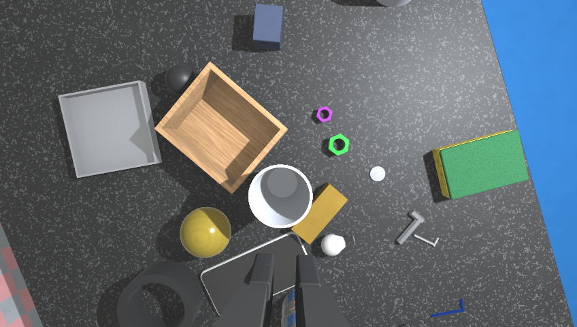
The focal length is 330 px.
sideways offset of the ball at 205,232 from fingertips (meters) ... 0.10 to the left
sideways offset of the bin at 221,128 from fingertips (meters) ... 0.09 to the left
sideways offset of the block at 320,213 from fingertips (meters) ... 0.04 to the right
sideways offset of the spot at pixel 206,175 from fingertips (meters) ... 0.11 to the left
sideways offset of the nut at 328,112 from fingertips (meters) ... 0.06 to the right
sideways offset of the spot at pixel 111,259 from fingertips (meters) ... 0.25 to the left
